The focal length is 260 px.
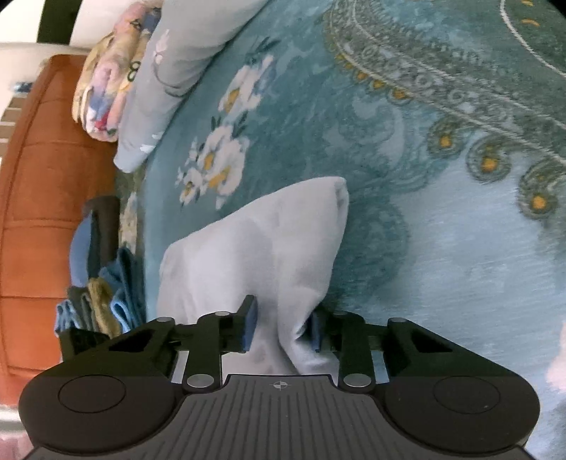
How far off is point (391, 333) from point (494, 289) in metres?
0.06

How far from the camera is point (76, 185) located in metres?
0.82

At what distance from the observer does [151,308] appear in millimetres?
438

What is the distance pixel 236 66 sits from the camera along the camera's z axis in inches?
10.21

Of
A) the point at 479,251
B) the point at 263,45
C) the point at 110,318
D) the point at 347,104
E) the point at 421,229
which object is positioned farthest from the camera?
the point at 110,318

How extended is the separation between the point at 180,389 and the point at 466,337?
4.45 inches

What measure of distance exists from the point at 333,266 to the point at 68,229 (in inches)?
41.34

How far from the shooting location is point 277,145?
0.20m

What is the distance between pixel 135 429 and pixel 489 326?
0.13 meters

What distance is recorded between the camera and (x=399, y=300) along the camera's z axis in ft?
0.39

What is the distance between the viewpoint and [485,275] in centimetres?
8.8

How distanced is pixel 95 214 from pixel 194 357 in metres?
0.85

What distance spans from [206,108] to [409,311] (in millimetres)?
329

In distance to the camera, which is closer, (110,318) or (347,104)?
(347,104)

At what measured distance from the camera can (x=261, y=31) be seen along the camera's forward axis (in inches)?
8.96

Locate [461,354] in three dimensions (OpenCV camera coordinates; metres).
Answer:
(0.053, 0.032, 0.059)

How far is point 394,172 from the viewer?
0.12 meters

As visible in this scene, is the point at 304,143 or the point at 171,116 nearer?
the point at 304,143

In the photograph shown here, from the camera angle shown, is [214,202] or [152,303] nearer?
[214,202]

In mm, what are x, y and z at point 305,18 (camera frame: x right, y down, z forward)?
(23, -204, 178)

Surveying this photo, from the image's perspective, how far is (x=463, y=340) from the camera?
0.09 metres

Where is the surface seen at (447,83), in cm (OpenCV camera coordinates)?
(8.6, -8.1, 9.8)

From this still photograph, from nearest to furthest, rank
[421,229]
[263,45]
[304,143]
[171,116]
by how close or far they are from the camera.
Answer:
[421,229] < [304,143] < [263,45] < [171,116]
